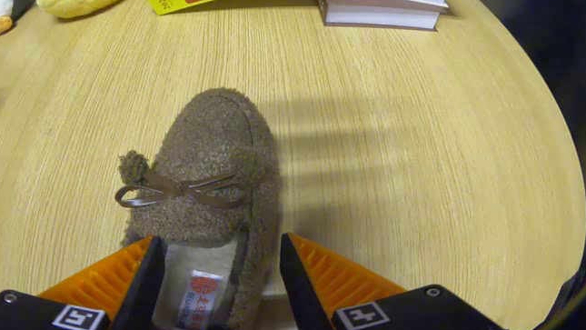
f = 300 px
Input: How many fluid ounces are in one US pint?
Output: There are 16 US fluid ounces in one US pint.
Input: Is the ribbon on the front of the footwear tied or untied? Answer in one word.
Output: Tied
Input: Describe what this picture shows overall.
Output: A fuzzy brown slipper with a bow and pom-poms sits on a light wood-grain table, between two black and orange gripper fingers. Along the far side of the table are parts of a few other things, including something yellow and what looks like a thick book.
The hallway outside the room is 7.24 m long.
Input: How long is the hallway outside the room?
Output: 7.24 m
Input: Out of the wooden table seen at column 405, row 145 and the brown fuzzy shoe seen at column 206, row 164, which is closer in? Use a full sentence.
Output: Between the wooden table seen at column 405, row 145 and the brown fuzzy shoe seen at column 206, row 164, the one closer to the camera is the brown fuzzy shoe.
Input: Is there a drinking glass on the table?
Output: No, there is no drinking glass in view.
